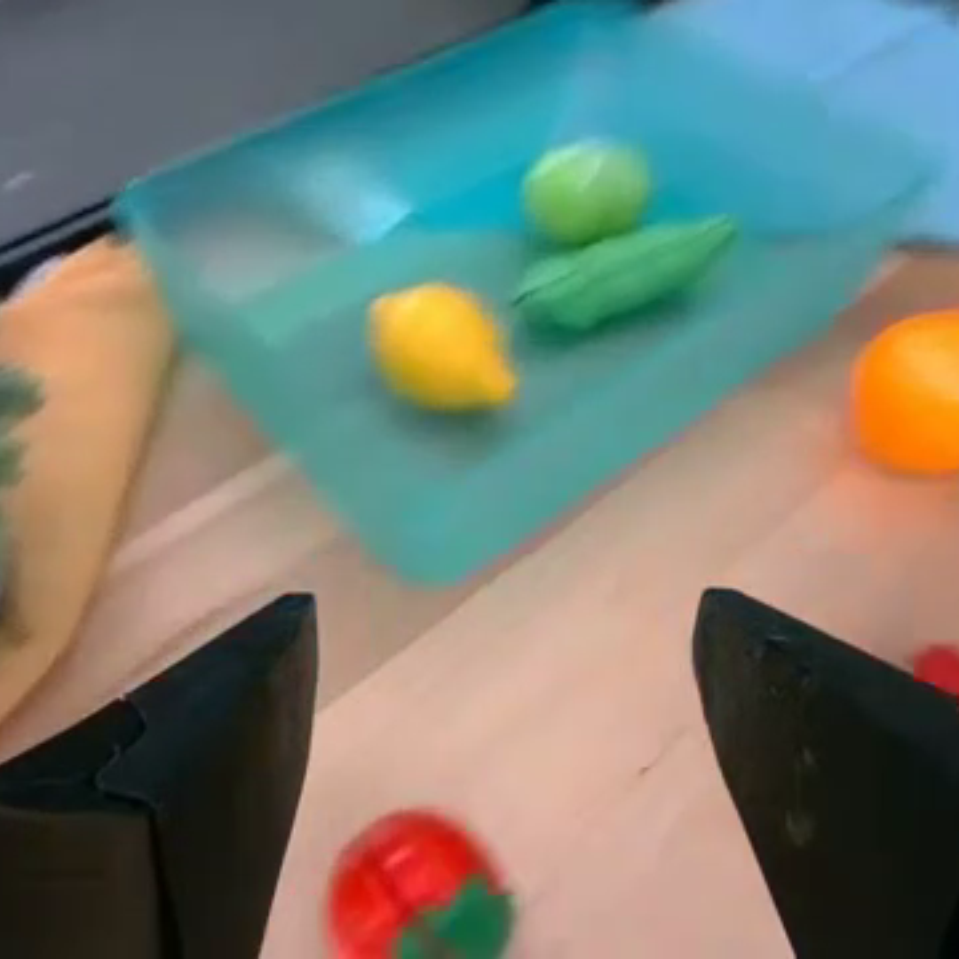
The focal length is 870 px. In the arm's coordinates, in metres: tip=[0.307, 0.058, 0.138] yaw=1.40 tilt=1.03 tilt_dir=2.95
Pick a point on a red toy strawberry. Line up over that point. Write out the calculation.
Red toy strawberry: pixel (422, 907)
Spot straight below the gripper: (442, 881)
Error right in the image: about -0.005 m
Error up in the image: about -0.006 m
Image right, in the arm's axes = (cos(yaw), sin(yaw)) = (cos(1.40), sin(1.40)) = (0.170, 0.985)
Image up, in the arm's axes = (-sin(yaw), cos(yaw)) = (-0.985, 0.170)
Move = error right * image right + error up * image up = -0.005 * (0.170, 0.985) + (-0.006) * (-0.985, 0.170) = (0.005, -0.006) m
Target = tip + move = (0.307, 0.058) + (0.005, -0.006) = (0.312, 0.052) m
Length of the move = sqrt(0.005^2 + (-0.006)^2) = 0.008 m
Lined up before moving (within 0.02 m)? 0.008 < 0.02, so yes
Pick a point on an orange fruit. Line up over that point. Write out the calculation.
Orange fruit: pixel (944, 374)
Spot straight below the gripper: (442, 881)
Error right in the image: about 0.173 m
Error up in the image: about 0.157 m
Image right, in the arm's axes = (cos(yaw), sin(yaw)) = (cos(1.40), sin(1.40)) = (0.170, 0.985)
Image up, in the arm's axes = (-sin(yaw), cos(yaw)) = (-0.985, 0.170)
Move = error right * image right + error up * image up = 0.173 * (0.170, 0.985) + 0.157 * (-0.985, 0.170) = (-0.125, 0.197) m
Target = tip + move = (0.307, 0.058) + (-0.125, 0.197) = (0.182, 0.255) m
Length of the move = sqrt((-0.125)^2 + 0.197^2) = 0.233 m
Lined up before moving (within 0.02 m)? 0.233 >= 0.02, so no
